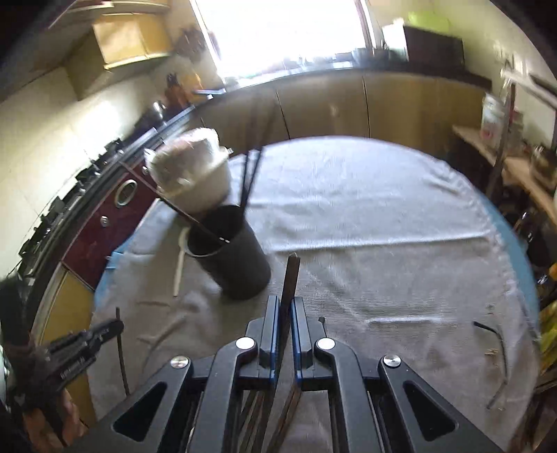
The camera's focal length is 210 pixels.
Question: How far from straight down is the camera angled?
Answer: approximately 48 degrees

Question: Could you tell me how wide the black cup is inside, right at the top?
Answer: approximately 0.07 metres

